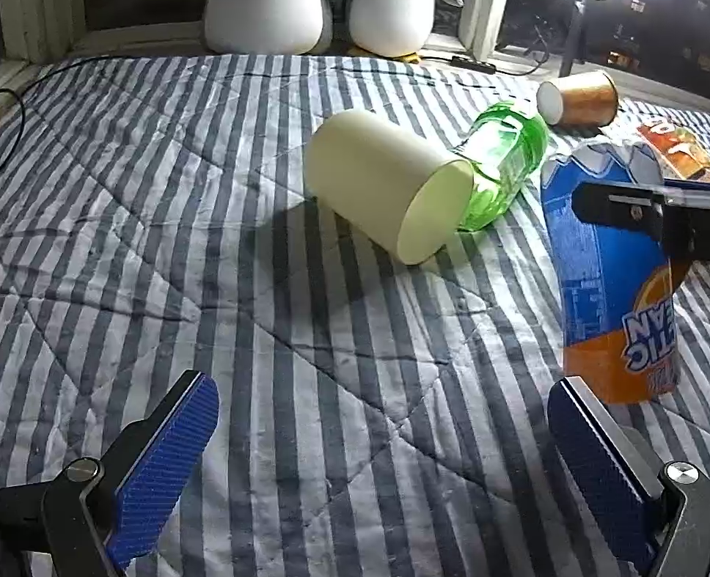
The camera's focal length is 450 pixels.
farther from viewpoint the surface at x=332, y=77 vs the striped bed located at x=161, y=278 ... surface at x=332, y=77
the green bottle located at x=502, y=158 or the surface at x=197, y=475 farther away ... green bottle located at x=502, y=158
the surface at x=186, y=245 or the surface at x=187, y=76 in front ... surface at x=186, y=245
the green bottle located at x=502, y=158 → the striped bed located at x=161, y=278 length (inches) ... 9.7
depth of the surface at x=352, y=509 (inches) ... 7.3
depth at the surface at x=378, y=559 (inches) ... 6.7
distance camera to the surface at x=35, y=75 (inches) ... 18.4
